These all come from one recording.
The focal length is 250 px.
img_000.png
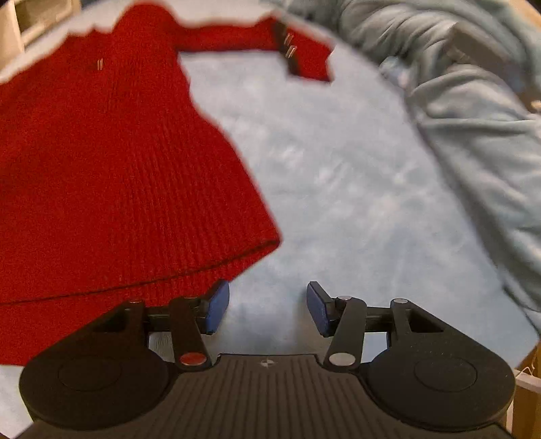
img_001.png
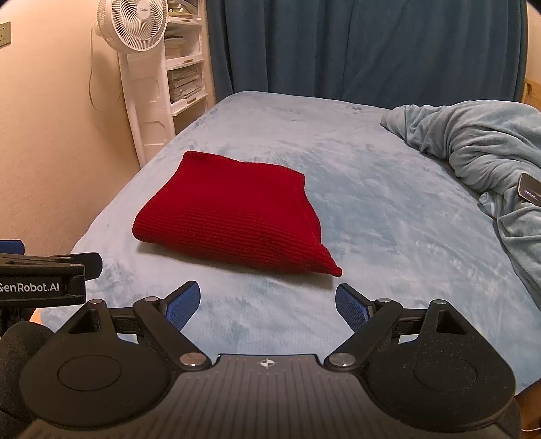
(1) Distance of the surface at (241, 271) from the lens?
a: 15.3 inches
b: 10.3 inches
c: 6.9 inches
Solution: a: 15.3 inches
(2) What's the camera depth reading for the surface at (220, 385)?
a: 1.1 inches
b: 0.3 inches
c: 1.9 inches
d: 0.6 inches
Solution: c: 1.9 inches
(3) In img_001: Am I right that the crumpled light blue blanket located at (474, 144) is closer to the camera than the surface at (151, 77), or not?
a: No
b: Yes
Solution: b: Yes
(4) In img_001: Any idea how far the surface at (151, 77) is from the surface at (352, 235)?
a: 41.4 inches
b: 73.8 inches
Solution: a: 41.4 inches
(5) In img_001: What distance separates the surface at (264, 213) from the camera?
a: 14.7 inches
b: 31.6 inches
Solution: a: 14.7 inches
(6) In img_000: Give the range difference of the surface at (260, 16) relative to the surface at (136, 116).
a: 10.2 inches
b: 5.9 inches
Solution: a: 10.2 inches
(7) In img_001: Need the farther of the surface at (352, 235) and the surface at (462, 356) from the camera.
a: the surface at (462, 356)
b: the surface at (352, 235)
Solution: b: the surface at (352, 235)
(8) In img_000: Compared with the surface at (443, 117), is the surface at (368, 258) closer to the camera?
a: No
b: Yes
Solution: b: Yes
